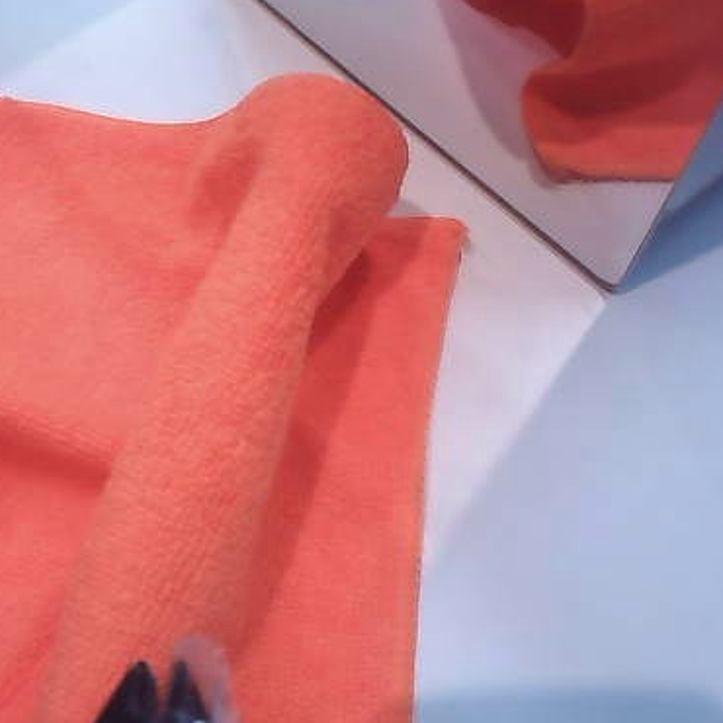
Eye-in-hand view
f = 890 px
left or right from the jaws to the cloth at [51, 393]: left
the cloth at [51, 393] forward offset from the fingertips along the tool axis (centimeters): 13
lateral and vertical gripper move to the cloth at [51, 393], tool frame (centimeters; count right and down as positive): -5, 6
